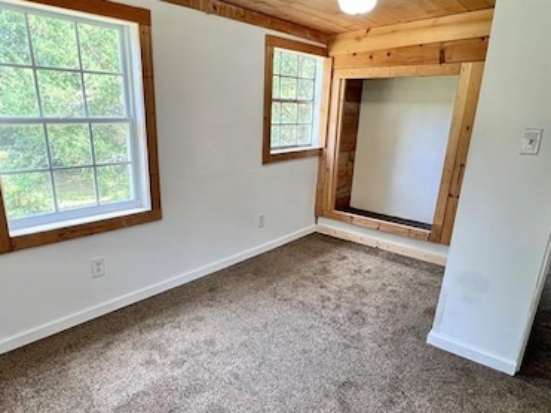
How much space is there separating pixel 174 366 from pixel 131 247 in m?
0.99

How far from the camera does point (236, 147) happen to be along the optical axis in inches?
130

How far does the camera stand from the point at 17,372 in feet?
6.28

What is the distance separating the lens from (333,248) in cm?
406

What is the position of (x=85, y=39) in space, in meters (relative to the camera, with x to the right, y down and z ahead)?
(-1.16, -1.00, 2.30)

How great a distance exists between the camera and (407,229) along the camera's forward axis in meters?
3.82

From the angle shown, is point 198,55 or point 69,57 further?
point 198,55

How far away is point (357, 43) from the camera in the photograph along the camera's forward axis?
390 centimetres

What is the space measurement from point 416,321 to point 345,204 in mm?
2311

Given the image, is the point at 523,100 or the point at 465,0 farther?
the point at 465,0

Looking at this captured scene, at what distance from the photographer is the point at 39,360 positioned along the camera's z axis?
6.64 feet

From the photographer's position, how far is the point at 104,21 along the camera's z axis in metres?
2.35

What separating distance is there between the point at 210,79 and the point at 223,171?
740 millimetres

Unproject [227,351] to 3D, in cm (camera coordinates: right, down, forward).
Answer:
(-30, 90, 219)

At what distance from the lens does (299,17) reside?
3391 mm

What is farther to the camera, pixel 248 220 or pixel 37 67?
pixel 248 220

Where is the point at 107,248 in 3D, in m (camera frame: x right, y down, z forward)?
(-1.17, 0.30, 2.50)

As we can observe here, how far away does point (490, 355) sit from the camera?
2.19 metres

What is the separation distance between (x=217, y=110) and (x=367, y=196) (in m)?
2.41

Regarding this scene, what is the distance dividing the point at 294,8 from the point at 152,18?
1.18 m

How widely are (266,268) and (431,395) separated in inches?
72.3

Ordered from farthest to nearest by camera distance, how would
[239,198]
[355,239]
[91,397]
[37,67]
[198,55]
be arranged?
1. [355,239]
2. [239,198]
3. [198,55]
4. [37,67]
5. [91,397]

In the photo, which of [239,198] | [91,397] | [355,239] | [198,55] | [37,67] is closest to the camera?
[91,397]
